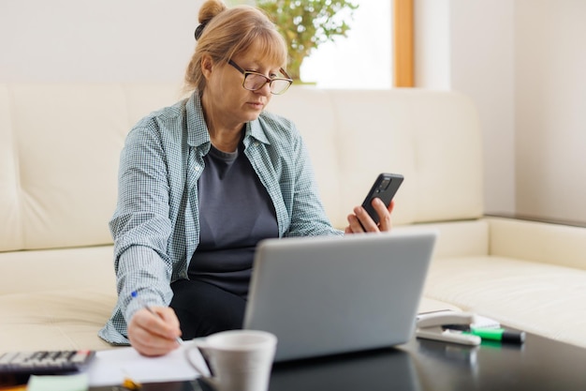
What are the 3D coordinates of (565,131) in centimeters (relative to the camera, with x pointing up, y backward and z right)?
(26, -312, 110)

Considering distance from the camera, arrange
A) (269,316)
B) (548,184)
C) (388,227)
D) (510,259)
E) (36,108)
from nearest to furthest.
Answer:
(269,316)
(388,227)
(36,108)
(510,259)
(548,184)

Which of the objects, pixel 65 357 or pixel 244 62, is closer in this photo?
pixel 65 357

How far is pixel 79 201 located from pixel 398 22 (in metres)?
1.83

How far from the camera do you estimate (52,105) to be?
222cm

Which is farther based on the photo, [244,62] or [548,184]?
[548,184]

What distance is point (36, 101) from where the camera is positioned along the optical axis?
2.21 meters

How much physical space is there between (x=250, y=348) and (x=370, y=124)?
6.25 ft

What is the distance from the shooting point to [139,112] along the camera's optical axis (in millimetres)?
2320

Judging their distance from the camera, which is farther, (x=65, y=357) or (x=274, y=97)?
(x=274, y=97)

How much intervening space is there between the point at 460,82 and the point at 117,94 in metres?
1.61

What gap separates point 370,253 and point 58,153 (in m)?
1.41

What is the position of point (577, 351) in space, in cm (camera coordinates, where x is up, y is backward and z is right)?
(-25, -123, 45)

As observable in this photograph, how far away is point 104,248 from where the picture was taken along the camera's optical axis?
225cm

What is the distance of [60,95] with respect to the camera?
2.24m

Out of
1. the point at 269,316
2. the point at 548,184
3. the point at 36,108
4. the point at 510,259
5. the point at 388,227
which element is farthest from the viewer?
the point at 548,184

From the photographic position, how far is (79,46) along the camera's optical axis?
2660mm

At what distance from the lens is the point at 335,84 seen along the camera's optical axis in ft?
11.1

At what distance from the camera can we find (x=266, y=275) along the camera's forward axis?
96cm

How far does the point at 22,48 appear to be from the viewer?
258cm

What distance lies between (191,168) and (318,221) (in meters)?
0.36

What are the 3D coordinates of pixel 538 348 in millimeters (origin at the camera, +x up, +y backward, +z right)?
(-242, -1230, 389)

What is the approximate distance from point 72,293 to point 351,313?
120 cm
